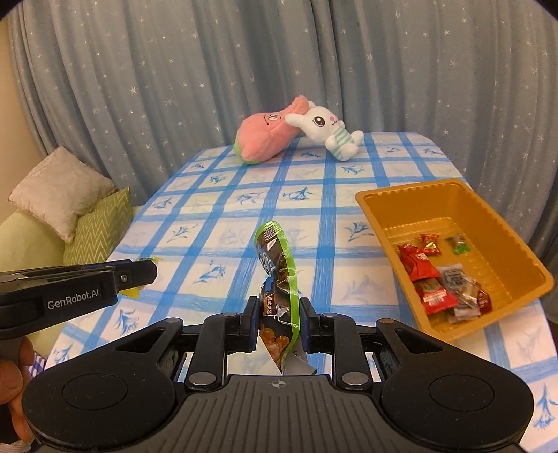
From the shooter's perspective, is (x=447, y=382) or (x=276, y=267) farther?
(x=276, y=267)

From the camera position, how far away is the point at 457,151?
0.757m

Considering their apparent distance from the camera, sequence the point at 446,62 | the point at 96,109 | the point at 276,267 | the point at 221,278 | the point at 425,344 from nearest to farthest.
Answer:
the point at 425,344
the point at 276,267
the point at 221,278
the point at 446,62
the point at 96,109

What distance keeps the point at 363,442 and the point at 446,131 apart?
39.83 inches

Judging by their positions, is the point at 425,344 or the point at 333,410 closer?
the point at 333,410

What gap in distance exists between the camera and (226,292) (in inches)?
14.95

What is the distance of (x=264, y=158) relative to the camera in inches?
26.50

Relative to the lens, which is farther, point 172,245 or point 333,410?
point 172,245

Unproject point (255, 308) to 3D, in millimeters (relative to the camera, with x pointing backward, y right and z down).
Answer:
(-117, -10, 31)

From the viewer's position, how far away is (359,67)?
0.658 m

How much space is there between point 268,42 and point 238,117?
1.001 feet

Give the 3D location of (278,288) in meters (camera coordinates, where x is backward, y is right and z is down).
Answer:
(-0.136, 0.000, 0.025)

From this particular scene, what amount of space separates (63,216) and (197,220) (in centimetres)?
81.7

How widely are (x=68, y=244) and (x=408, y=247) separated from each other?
123.4 centimetres

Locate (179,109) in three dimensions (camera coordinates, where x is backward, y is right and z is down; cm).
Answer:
(-86.0, -37.9, -50.8)

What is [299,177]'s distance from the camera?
0.604 m

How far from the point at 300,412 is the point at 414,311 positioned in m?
0.225

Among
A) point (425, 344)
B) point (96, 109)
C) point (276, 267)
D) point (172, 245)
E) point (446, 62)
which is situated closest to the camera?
point (425, 344)

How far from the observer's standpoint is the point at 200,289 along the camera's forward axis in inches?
15.37

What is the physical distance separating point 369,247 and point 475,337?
0.215 m

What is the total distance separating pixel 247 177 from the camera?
0.650 metres

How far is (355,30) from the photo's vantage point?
57.7 centimetres

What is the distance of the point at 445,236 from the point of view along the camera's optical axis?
375 mm
